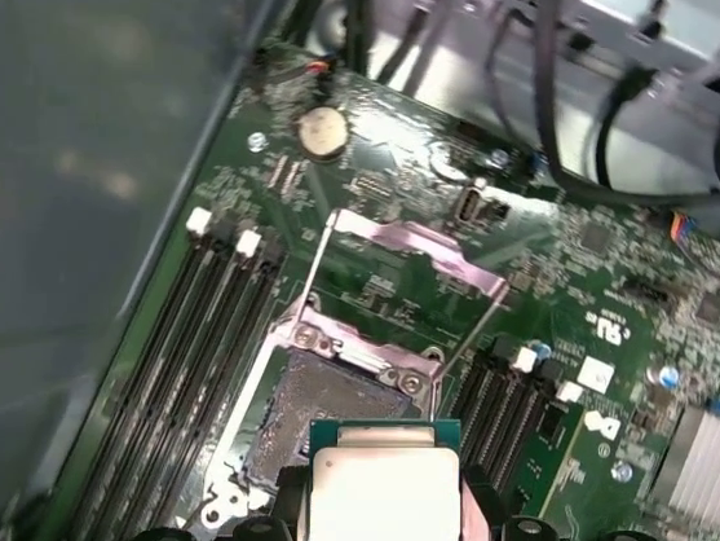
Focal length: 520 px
- depth from camera for the cpu at <384, 511>
(Unit: cm) Number only.
= 14
- Need to know the nearer one: point <138, 87> or the green motherboard at <590, 298>.
= point <138, 87>
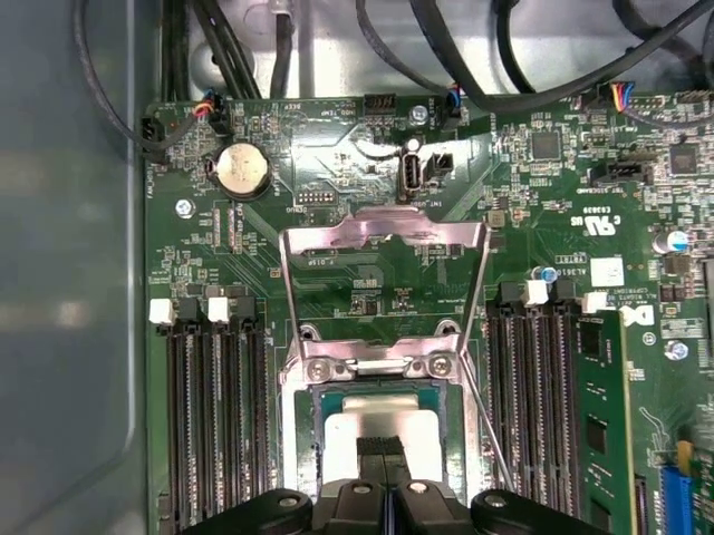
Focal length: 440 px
- depth from camera for the green motherboard at <524, 213>
(Unit: cm) Number only.
= 18
- Need to know the nearer one: the flat square cpu at <423, 428> or point <79, 495>.
= point <79, 495>
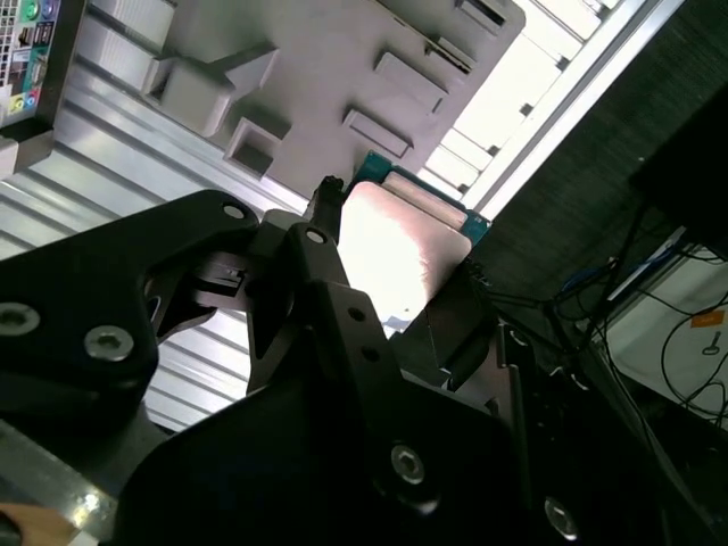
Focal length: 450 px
- depth from camera for the cpu at <398, 251>
(Unit: cm) Number only.
= 14
- Need to know the nearer one: point <546, 328> or point <152, 299>.
= point <152, 299>
